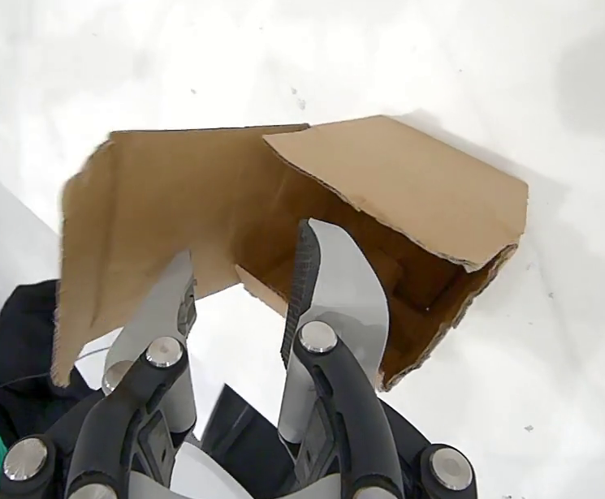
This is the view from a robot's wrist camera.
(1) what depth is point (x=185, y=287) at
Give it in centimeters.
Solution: Depth: 11.1 cm.
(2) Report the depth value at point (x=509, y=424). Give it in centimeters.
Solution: 23.2 cm or so.
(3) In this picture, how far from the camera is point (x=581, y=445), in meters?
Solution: Its depth is about 0.215 m.
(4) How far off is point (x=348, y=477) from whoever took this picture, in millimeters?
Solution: It's 64 mm away.
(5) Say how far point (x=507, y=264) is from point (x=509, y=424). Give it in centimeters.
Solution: Approximately 9.6 cm.
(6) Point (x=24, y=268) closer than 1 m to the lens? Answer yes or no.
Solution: no
